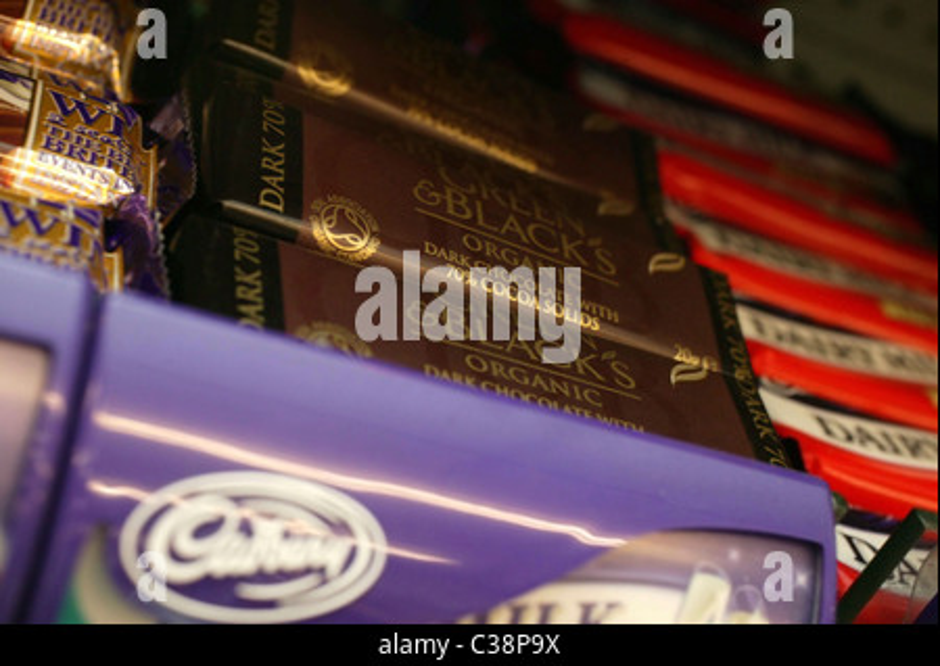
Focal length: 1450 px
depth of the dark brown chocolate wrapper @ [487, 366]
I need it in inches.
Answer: 10.5 inches
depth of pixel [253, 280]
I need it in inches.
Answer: 10.0 inches
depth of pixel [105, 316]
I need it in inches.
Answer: 8.8 inches
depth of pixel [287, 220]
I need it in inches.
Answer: 10.6 inches
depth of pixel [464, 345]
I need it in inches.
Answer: 10.6 inches
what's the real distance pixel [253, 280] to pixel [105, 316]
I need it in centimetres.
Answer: 3.7 centimetres
